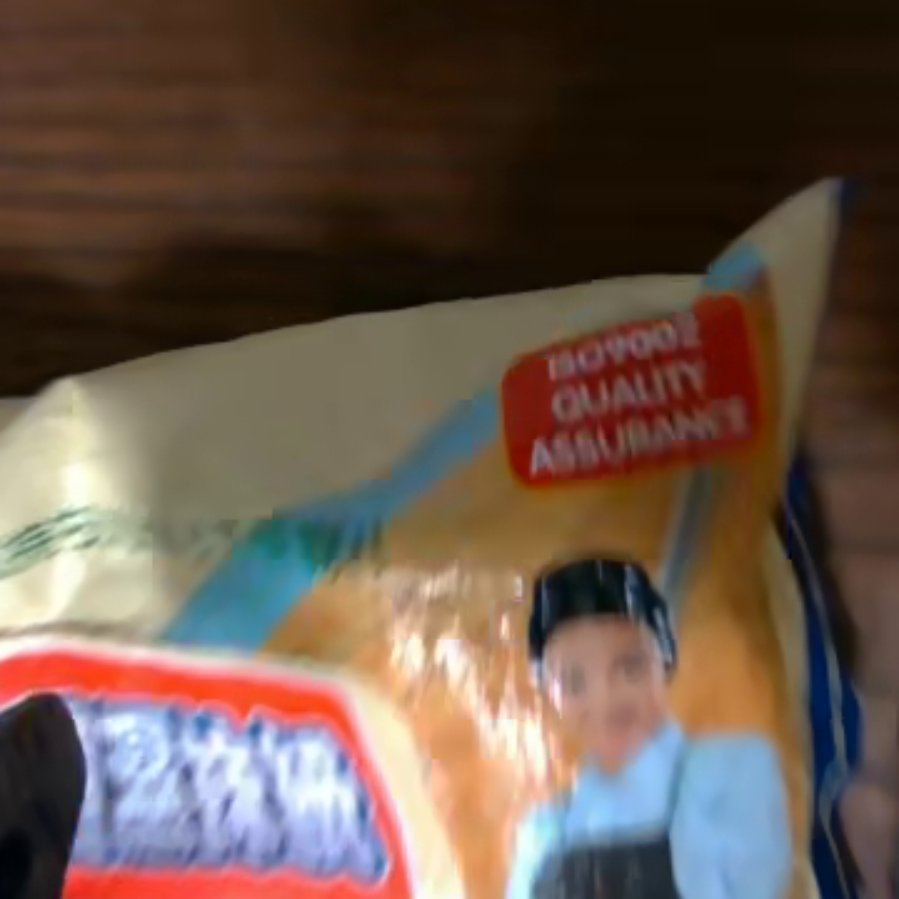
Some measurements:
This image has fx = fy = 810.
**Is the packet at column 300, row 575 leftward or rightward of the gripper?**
left

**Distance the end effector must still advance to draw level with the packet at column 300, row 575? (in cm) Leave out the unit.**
1.1

